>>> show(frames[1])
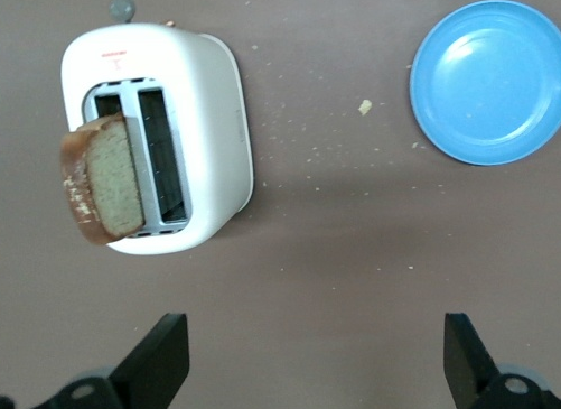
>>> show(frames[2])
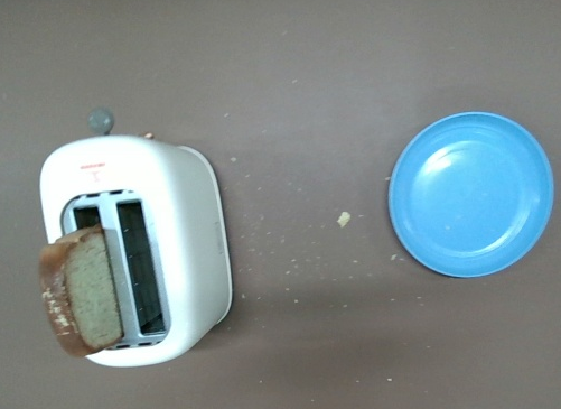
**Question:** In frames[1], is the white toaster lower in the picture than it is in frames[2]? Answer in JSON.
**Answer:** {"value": "no"}

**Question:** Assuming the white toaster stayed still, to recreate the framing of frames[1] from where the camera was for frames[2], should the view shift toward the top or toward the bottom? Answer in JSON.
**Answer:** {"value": "toward the bottom"}

